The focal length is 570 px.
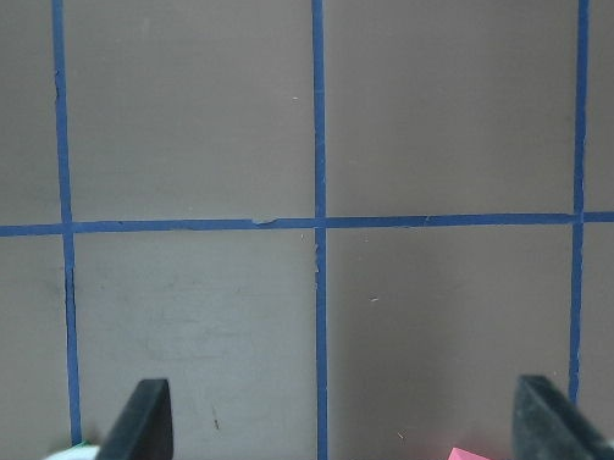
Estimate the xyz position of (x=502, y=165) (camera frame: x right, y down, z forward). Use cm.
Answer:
(17.9, -5.9, 52.9)

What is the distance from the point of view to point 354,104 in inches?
20.77

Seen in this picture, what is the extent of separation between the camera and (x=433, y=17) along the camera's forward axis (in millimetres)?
524

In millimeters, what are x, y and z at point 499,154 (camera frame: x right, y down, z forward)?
(177, -69, 529)

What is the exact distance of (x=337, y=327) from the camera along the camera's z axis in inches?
21.10

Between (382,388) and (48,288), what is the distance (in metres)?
0.331

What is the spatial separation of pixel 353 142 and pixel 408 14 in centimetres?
12.5

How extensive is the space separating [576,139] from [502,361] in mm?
217

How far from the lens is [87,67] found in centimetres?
52.7

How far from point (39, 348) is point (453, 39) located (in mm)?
481

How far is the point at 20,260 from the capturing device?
0.534m

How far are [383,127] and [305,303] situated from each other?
17.8cm

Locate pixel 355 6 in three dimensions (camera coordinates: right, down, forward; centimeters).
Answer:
(4.4, -20.2, 52.4)

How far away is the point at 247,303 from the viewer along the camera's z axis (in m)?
0.535

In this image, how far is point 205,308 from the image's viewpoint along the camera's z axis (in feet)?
1.758

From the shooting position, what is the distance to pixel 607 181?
52.9cm

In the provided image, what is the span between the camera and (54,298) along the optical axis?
0.536m

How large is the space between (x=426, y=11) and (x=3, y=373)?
1.712ft
